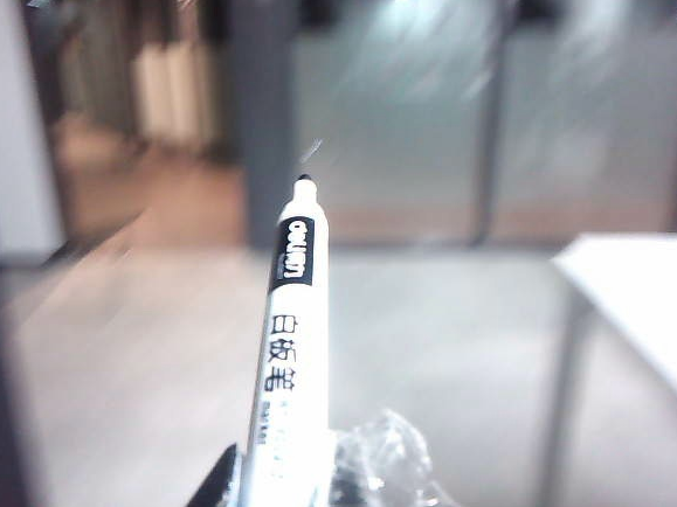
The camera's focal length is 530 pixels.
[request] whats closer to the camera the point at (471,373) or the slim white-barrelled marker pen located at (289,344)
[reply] slim white-barrelled marker pen located at (289,344)
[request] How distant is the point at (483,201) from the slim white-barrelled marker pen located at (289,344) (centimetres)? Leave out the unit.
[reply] 296.6
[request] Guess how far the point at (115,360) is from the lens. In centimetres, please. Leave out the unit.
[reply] 211.0
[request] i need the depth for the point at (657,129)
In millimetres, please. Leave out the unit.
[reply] 2760
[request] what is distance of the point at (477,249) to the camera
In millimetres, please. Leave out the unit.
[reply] 3039
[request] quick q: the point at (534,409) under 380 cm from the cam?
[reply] yes
